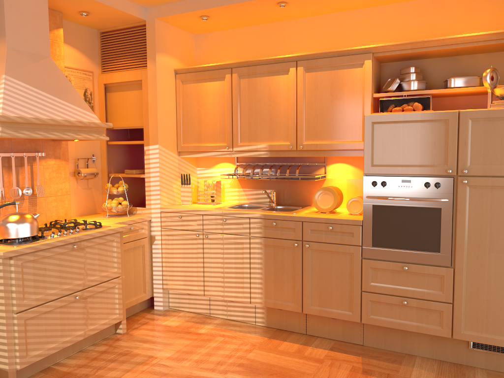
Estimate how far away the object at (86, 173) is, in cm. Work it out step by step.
Edges: (74, 174), (98, 173)
Actual span ≈ 21.8 cm
Span in the image = √((98 − 74)² + (174 − 173)²) = 24 px
Focal length ≈ 440 px
Depth = focal length × actual span / span in the image = 440 × 21.8 / 24 = 399.7 cm
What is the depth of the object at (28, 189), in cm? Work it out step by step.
Edges: (26, 156), (26, 196)
Actual span ≈ 30.2 cm
Span in the image = 196 − 156 = 40 px
Depth = focal length × actual span / span in the image = 440 × 30.2 / 40 = 332.2 cm
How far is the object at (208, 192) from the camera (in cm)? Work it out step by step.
Edges: (209, 180), (209, 204)
Actual span ≈ 22.8 cm
Span in the image = 204 − 180 = 24 px
Depth = focal length × actual span / span in the image = 440 × 22.8 / 24 = 418.0 cm
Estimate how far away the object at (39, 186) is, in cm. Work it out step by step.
Edges: (36, 155), (42, 197)
Actual span ≈ 32.5 cm
Span in the image = √((42 − 36)² + (197 − 155)²) = 42 px
Depth = focal length × actual span / span in the image = 440 × 32.5 / 42 = 340.5 cm
